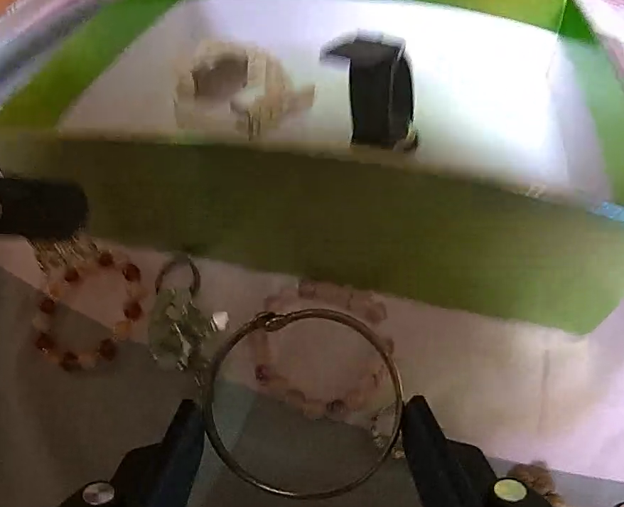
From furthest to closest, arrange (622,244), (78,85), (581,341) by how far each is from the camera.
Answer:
1. (78,85)
2. (581,341)
3. (622,244)

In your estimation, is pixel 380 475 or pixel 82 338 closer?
pixel 380 475

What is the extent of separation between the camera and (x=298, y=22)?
28.7 cm

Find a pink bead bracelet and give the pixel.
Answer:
(334, 345)

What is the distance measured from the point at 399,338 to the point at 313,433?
4.9 cm

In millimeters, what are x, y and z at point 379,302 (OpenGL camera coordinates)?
(27, -19, -173)

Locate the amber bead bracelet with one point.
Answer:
(84,317)

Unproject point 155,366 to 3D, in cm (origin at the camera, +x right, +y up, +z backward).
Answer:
(-6.2, -4.4, -16.2)

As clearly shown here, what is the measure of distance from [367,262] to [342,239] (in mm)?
14

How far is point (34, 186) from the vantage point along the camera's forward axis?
0.351 feet

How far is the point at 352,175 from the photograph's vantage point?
0.406 feet

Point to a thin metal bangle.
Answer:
(305, 402)

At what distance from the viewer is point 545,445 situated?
134mm

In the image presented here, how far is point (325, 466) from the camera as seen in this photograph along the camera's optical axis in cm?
13.8

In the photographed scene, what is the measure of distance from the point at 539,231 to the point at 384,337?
72 mm

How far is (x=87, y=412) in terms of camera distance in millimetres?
151

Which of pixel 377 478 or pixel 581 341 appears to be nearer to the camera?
pixel 377 478

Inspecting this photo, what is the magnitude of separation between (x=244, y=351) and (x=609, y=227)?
135 mm

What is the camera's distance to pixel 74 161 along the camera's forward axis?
5.90 inches

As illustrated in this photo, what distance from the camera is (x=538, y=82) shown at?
26.2 centimetres
